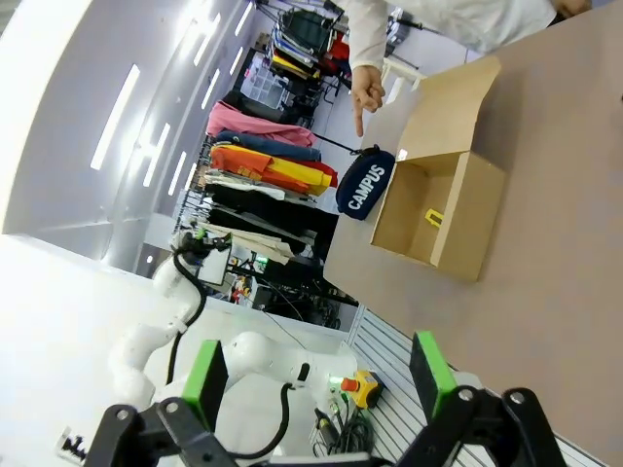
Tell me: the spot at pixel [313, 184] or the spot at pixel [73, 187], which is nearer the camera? spot at pixel [313, 184]
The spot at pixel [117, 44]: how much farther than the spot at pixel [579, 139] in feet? 6.5
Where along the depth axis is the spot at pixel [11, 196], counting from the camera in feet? 5.3
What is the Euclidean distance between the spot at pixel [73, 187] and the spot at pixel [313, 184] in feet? 6.9
